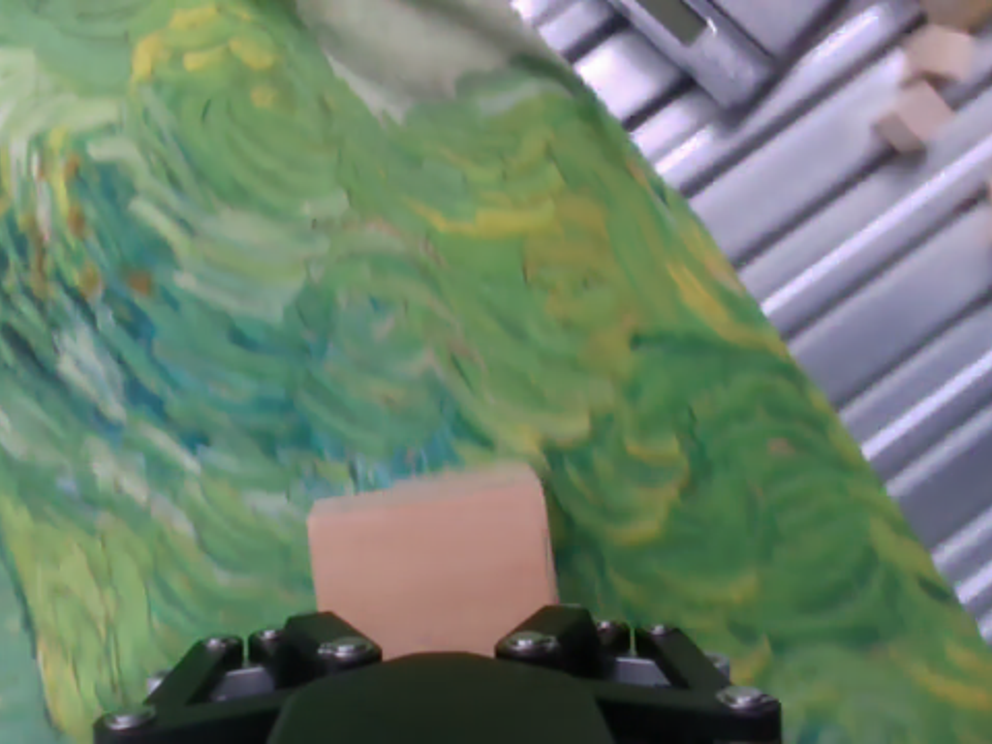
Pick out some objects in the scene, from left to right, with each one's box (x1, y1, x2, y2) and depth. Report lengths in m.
- small wooden block: [874, 81, 953, 153], 0.405 m
- small wooden block: [903, 25, 975, 85], 0.410 m

